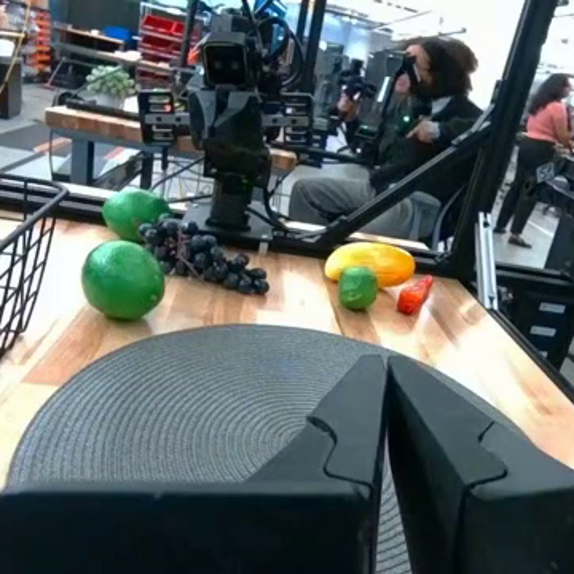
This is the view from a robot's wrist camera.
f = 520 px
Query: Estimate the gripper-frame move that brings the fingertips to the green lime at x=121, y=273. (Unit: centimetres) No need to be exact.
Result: left by 21 centimetres, down by 9 centimetres, forward by 34 centimetres
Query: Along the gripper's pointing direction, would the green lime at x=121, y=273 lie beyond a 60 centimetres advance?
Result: nope
